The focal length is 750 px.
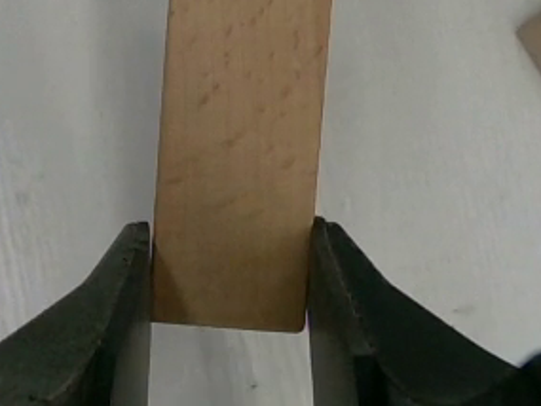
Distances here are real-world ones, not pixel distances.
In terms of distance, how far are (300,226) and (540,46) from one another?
0.129m

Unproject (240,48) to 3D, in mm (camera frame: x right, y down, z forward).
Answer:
(-5, -27, 126)

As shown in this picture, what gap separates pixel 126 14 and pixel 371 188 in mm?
87

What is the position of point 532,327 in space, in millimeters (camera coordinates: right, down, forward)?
(80, 38, 236)

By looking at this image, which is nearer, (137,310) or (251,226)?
(137,310)

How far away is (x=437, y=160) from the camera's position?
22.6 cm

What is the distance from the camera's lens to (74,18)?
20.0cm

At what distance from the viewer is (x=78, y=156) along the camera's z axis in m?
0.204

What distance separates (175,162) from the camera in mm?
129

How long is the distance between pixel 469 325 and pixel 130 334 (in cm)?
16.2

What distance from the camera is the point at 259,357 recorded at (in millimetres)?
219

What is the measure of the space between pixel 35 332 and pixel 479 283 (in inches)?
6.60

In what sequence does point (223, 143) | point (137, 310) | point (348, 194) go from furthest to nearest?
point (348, 194) → point (223, 143) → point (137, 310)

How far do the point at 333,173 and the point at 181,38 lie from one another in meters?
0.102

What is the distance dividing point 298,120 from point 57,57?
0.098 m

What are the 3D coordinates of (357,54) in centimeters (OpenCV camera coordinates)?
(2.6, -4.4, 21.8)

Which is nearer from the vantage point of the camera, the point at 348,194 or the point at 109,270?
the point at 109,270

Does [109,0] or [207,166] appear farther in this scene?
[109,0]

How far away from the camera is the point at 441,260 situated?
229 millimetres

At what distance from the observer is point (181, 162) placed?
12.9 cm

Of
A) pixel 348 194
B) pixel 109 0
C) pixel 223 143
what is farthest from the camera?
pixel 348 194

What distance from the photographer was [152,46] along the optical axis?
205 mm

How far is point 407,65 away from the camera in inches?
8.74
